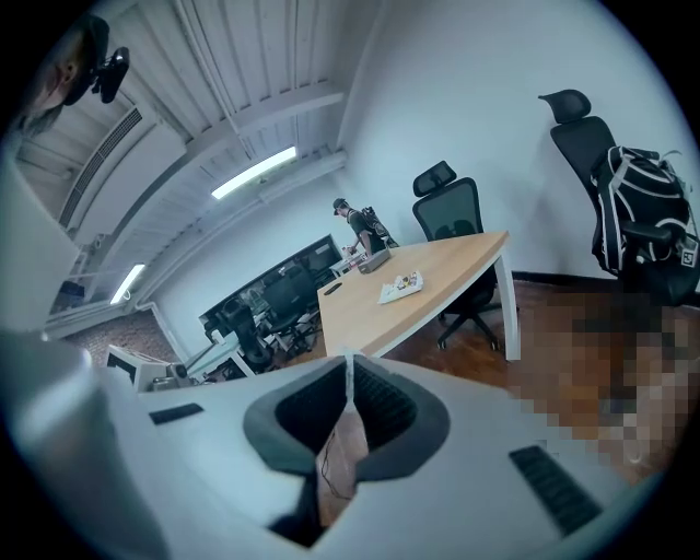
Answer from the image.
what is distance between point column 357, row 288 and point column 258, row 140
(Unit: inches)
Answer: approximately 106.2 inches
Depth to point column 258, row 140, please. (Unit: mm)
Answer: approximately 1858 millimetres
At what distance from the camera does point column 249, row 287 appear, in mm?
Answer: approximately 3140 millimetres
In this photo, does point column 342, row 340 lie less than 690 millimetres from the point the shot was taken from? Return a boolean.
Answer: true
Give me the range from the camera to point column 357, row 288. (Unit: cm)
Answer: approximately 93.4 centimetres
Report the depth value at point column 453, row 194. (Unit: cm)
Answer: approximately 98.8 centimetres
